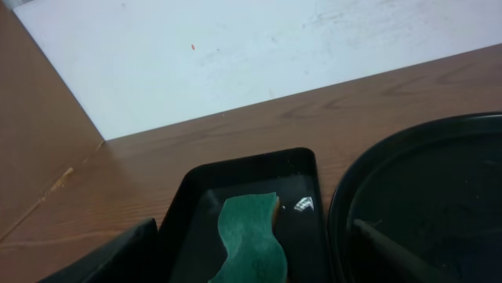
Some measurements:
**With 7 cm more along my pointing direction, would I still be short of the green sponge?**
Yes.

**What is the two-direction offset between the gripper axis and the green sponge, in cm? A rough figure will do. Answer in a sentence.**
The planar move that aligns the end effector with the green sponge is 0 cm right and 13 cm down.

